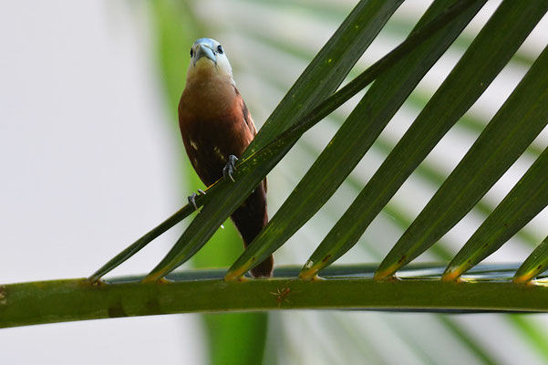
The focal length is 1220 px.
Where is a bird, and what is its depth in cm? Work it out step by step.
Pixel: (220, 135)
Edge pixels: (196, 40), (260, 276)
Span in pixels = √((260 − 196)² + (276 − 40)²) = 245 px
Physical span ≈ 10.0 cm
Depth = focal length × physical span ÷ span in pixels = 1220 × 10.0 ÷ 245 = 49.8 cm
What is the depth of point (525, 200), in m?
0.331
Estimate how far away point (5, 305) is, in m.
0.342
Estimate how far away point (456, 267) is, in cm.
34.2
